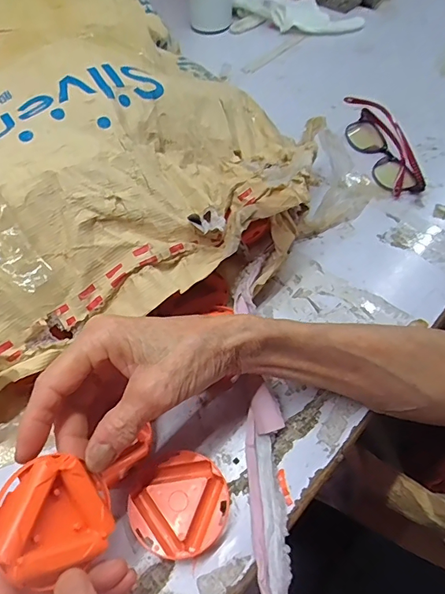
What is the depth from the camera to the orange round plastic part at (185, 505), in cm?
28.4
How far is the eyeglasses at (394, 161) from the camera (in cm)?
45.7
